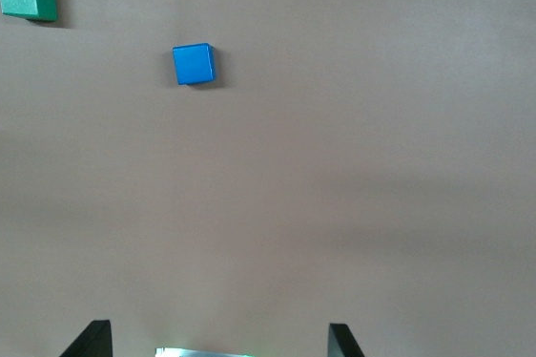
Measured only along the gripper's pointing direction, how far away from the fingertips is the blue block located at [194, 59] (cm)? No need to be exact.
37
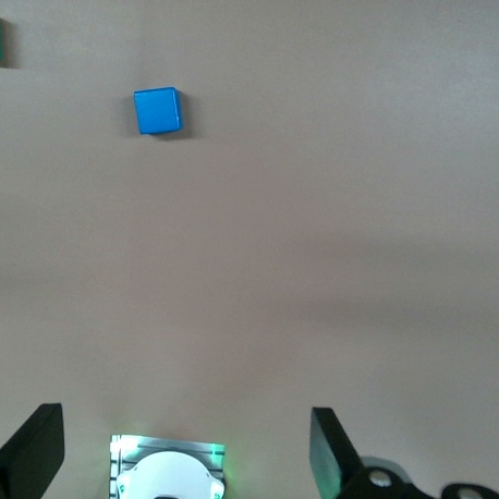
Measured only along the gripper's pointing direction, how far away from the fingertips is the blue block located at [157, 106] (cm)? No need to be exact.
37
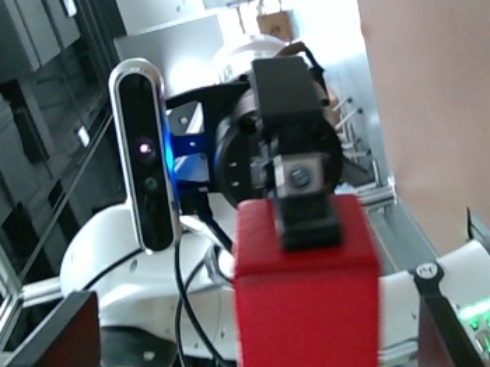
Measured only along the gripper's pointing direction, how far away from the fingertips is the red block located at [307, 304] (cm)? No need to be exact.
2
